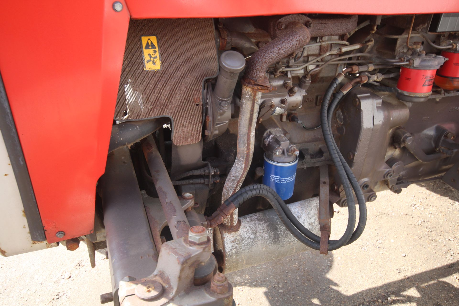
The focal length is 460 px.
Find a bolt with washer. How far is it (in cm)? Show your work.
Pixel: (149, 290)
Endpoints: (135, 292), (162, 288)
Size in pixels = sqrt((162 - 135)^2 + (292 - 288)^2) = 27 px
True size ≈ 5.4 cm
Distance from the camera = focal length * true size / size in pixels = 460 * 5.4 / 27 = 92.0 cm
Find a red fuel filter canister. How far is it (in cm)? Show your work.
Pixel: (418, 77)
Endpoints: (403, 100), (433, 54)
Size in pixels = sqrt((433 - 403)^2 + (100 - 54)^2) = 55 px
True size ≈ 16.9 cm
Distance from the camera = focal length * true size / size in pixels = 460 * 16.9 / 55 = 141.3 cm
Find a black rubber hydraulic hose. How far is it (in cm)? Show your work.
Pixel: (338, 160)
Endpoints: (330, 83), (346, 243)
Size in pixels = sqrt((346 - 330)^2 + (243 - 83)^2) = 161 px
True size ≈ 47.5 cm
Distance from the camera = focal length * true size / size in pixels = 460 * 47.5 / 161 = 135.7 cm
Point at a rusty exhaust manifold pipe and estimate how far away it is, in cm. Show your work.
Pixel: (252, 101)
Endpoints: (223, 221), (293, 20)
Size in pixels = sqrt((293 - 223)^2 + (221 - 20)^2) = 213 px
True size ≈ 52.5 cm
Distance from the camera = focal length * true size / size in pixels = 460 * 52.5 / 213 = 113.4 cm
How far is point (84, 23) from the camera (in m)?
0.887
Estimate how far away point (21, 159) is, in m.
0.955
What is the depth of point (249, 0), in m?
0.997
